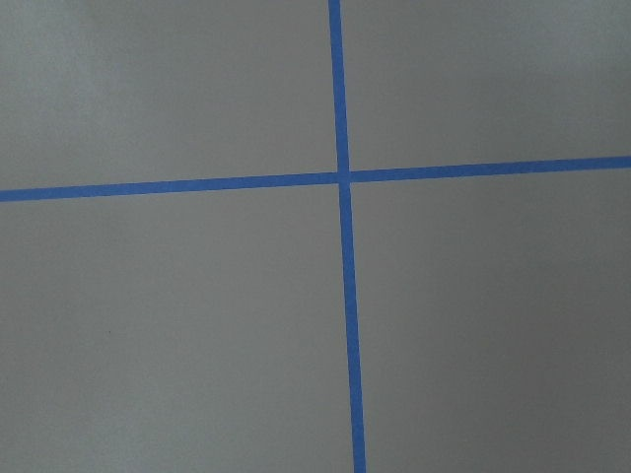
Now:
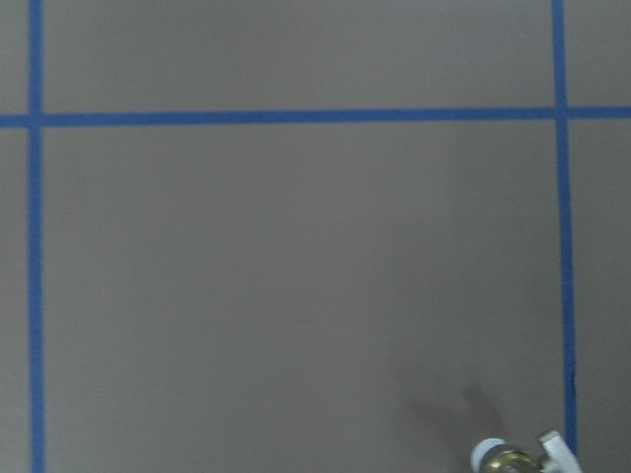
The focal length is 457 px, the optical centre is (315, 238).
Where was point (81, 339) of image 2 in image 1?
[387, 365]
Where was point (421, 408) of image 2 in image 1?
out of view
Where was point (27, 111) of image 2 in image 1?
[336, 168]
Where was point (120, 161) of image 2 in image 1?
[416, 210]
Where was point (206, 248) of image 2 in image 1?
[492, 285]
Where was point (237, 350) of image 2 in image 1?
[523, 376]
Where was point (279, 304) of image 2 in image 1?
[559, 334]
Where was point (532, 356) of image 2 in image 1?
out of view
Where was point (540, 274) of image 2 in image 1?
out of view
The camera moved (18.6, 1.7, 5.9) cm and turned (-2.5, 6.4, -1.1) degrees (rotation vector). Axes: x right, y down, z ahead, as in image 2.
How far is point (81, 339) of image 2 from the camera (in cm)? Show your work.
Same point in image 1: (387, 365)
Lens distortion: small
With the camera's turn undone = (387, 365) rotated by (2.5, -6.4, 1.1) degrees = (333, 343)
Parallax in x = 333 - 81 = 252 px
Pixels from centre = 333 - 315 = 18 px
Depth = (focal length * move right - pixels from centre * move ahead) / parallax = (457 * 18.6 - 18 * 5.9) / 252 = (8500.2 - 106.2) / 252 = 8394 / 252 = 33.3 cm
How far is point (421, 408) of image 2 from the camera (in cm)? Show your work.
Same point in image 1: out of view, so can't triangulate
Depth ~ 35.4 cm
